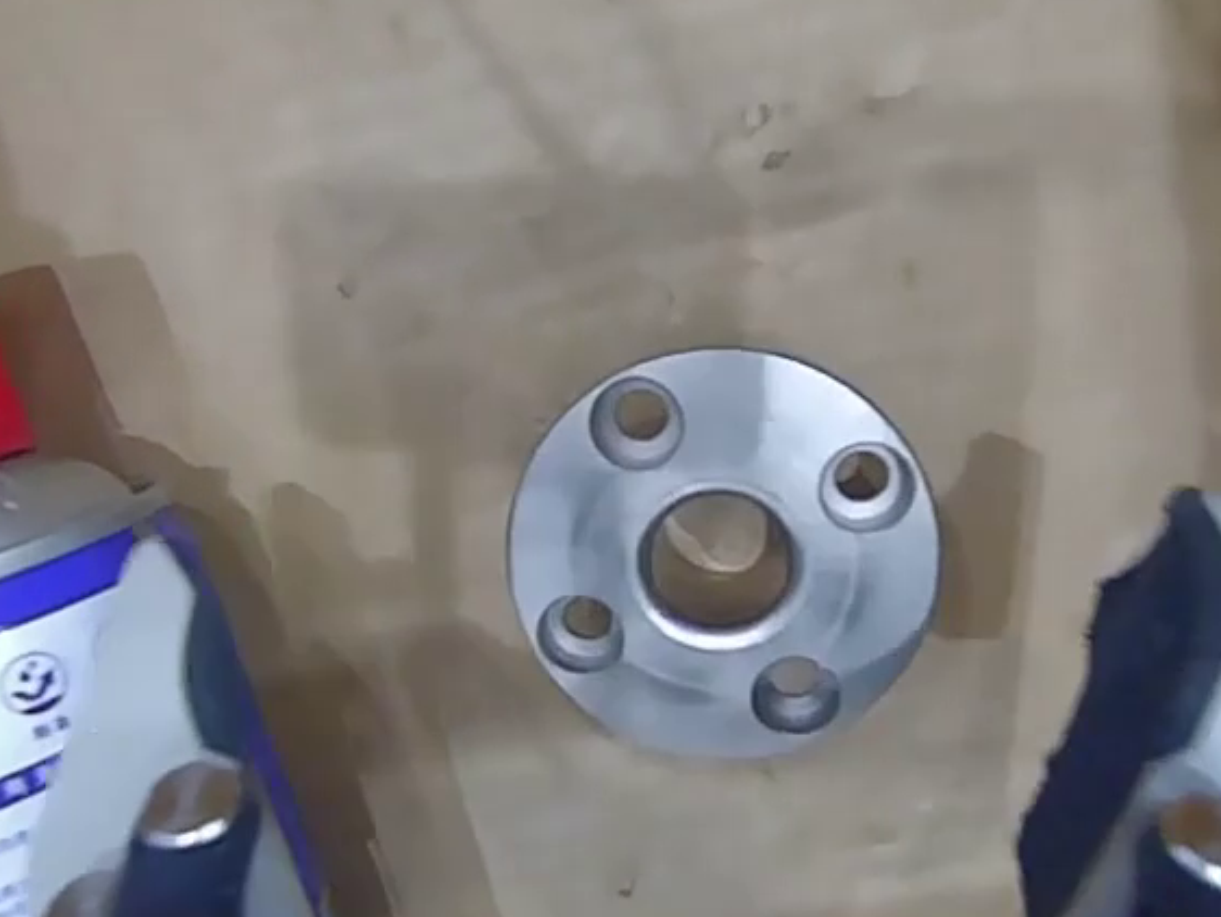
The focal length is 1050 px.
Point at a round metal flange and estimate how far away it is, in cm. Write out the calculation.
Pixel: (722, 539)
Edges: (509, 553), (939, 553)
Apparent size = 939 − 509 = 430 px
Physical size ≈ 6.1 cm
Depth = focal length × physical size ÷ apparent size = 1050 × 6.1 ÷ 430 = 14.9 cm
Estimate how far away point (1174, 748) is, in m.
0.084
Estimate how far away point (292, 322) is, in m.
0.154
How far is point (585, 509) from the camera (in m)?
0.147
